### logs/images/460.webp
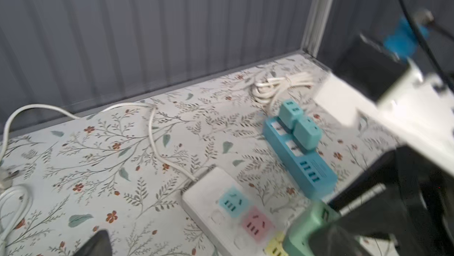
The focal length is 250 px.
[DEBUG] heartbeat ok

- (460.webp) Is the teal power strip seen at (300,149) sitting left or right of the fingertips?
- right
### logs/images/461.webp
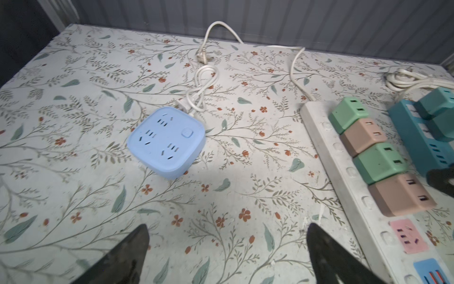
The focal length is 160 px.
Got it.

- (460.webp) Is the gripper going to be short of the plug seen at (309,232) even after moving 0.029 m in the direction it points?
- yep
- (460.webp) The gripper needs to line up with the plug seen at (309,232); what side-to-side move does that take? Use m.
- Estimate: 0.069 m right.
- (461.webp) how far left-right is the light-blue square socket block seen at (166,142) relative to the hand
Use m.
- 0.088 m left.
